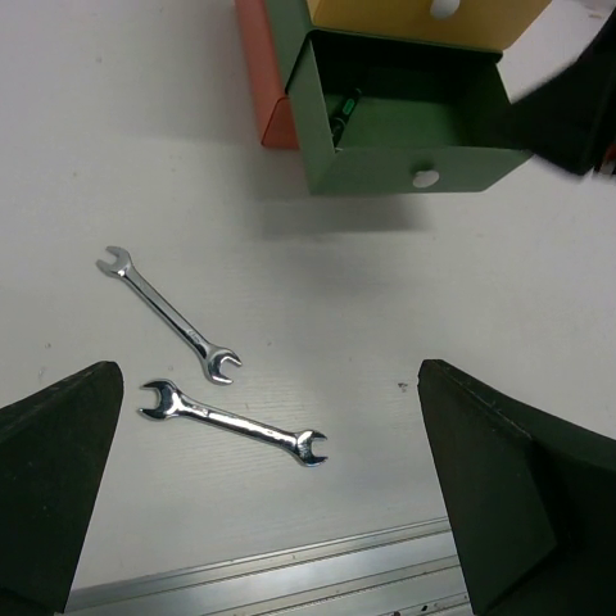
Operator: Work out how far the small pale knob seen at (422, 179) is from the camera's viewpoint. [meters]
Robot: Its depth is about 0.42 meters.
Operator: Do I correct left or right to get aligned with the wrench seen at (212, 356)?
Robot: Left, judging by the image.
Operator: Current distance from fingertips to the yellow drawer seen at (485, 25)? [meters]
Robot: It's 0.39 meters.
Operator: How far sideways must you move the gripper to be aligned with the small pale knob seen at (422, 179)? [meters]
Robot: Close to 0.12 meters to the right.
Operator: Would moving the gripper 0.1 meters in its pointing direction leave it still before the wrench seen at (212, 356)?
Robot: yep
